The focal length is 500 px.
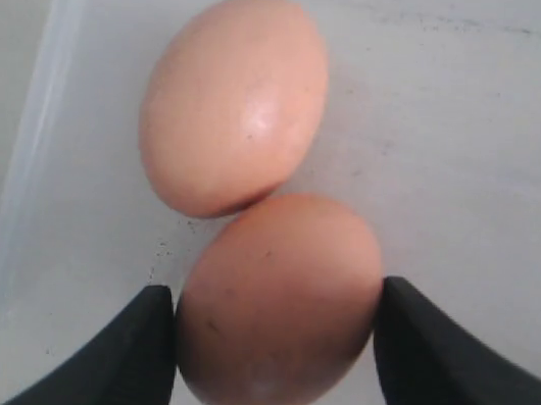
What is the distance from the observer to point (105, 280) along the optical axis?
0.172m

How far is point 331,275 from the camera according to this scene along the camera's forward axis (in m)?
0.099

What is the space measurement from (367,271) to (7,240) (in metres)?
0.145

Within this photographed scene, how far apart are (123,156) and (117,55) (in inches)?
1.37

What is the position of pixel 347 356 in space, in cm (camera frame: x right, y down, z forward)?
(1.6, 3.1, 10.4)

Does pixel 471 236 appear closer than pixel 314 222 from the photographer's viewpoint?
No

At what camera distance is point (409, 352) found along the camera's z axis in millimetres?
95

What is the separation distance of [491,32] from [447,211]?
0.156ft

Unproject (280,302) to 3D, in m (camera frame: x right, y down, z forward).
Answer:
(0.002, 0.019, 0.097)

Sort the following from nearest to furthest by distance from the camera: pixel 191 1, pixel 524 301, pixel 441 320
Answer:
pixel 441 320, pixel 524 301, pixel 191 1

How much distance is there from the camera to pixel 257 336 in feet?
0.318

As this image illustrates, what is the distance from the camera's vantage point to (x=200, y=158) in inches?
4.15

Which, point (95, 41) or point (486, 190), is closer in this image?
point (486, 190)

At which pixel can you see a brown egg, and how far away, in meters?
(280, 306), 0.097 meters

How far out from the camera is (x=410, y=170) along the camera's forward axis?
0.448 ft

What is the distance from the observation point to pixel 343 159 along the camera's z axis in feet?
0.469

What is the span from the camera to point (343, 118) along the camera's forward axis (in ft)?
0.468

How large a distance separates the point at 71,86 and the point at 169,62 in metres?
0.082
